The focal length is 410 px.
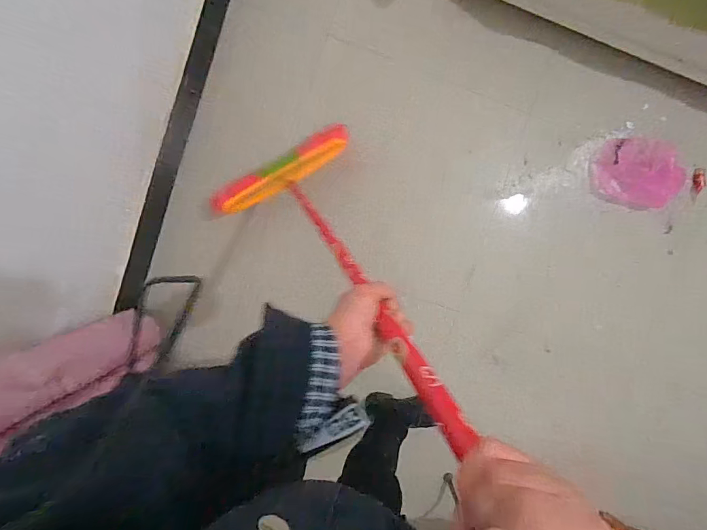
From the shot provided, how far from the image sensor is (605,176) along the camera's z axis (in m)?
1.104

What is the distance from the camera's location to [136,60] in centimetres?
90.6

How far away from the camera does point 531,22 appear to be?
1.067 metres

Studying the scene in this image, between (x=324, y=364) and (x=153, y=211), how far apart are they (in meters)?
0.918

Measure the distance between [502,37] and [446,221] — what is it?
540 mm

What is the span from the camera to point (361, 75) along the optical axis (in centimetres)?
122.4

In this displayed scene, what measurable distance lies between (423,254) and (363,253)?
0.658 ft

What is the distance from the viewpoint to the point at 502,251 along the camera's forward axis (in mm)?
1209

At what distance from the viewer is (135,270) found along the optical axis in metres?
1.121

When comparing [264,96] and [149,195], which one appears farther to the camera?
[264,96]

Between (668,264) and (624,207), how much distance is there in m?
0.237

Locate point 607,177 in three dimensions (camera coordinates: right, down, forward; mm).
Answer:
(723, -249, 1104)

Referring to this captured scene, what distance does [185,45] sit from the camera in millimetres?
1028

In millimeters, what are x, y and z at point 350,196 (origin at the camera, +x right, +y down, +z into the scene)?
(-4, -220, 1340)

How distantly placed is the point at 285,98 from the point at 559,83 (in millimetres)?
782

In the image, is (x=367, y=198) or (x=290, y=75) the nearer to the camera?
(x=290, y=75)

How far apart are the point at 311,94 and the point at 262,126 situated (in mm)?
170

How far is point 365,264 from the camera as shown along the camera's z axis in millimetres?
1383

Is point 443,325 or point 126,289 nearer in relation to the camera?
point 126,289

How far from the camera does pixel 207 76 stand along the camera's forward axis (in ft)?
3.822

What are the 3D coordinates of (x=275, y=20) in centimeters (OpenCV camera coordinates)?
(-20.4, -66.1, 114.7)

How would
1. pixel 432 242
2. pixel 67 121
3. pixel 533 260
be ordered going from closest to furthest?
pixel 67 121
pixel 533 260
pixel 432 242

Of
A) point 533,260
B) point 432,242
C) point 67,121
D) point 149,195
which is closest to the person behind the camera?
point 67,121
